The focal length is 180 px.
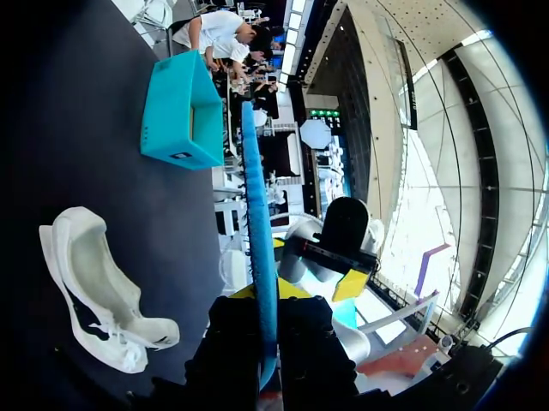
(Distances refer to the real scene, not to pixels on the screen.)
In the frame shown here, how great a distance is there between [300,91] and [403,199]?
585.1cm

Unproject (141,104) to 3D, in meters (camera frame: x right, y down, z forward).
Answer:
(-0.333, -0.269, 0.312)

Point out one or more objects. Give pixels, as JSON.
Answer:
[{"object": "insole", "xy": [258, 240]}]

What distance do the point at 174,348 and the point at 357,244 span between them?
0.528m

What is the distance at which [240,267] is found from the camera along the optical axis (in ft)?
5.794

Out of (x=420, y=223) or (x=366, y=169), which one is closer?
(x=420, y=223)

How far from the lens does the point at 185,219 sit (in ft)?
1.990

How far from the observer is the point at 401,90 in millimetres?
3613

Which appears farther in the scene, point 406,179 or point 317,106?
point 317,106

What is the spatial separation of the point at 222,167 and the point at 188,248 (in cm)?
206.6

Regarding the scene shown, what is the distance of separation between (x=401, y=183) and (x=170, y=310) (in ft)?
19.002

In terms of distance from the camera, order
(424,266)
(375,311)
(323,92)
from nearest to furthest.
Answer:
(424,266)
(375,311)
(323,92)

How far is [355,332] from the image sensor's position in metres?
0.398

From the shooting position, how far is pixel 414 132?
11.958 ft

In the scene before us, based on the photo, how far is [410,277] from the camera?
3.509 metres

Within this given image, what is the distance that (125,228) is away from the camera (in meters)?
0.283

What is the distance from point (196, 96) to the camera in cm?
57.6

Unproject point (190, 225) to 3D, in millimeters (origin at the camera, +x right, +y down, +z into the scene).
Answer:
(-315, 61, 647)
